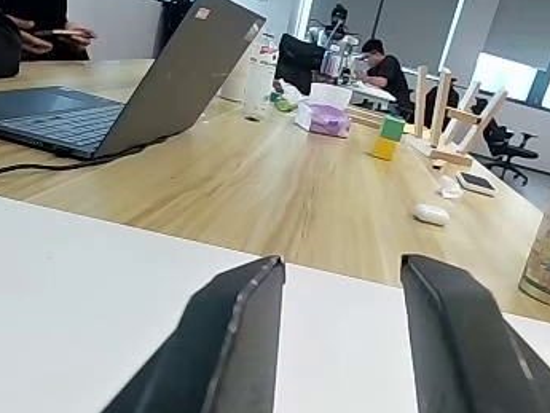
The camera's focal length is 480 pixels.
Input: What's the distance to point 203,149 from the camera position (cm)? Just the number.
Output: 83.4
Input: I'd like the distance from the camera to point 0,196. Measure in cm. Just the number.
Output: 45.1
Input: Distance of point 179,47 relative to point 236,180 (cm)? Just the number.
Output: 17.9
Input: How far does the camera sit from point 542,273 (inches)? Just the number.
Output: 18.9
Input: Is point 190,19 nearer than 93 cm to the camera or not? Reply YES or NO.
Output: YES
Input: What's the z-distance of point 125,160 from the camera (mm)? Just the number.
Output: 656
